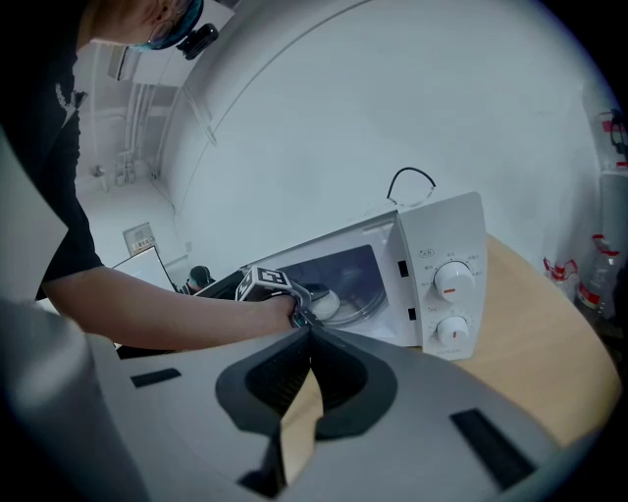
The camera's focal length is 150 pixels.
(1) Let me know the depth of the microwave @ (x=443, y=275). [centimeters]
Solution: 11.1 cm
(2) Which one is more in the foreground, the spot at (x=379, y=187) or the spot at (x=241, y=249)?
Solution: The spot at (x=379, y=187)
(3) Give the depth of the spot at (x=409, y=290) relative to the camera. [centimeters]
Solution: 16.7 cm
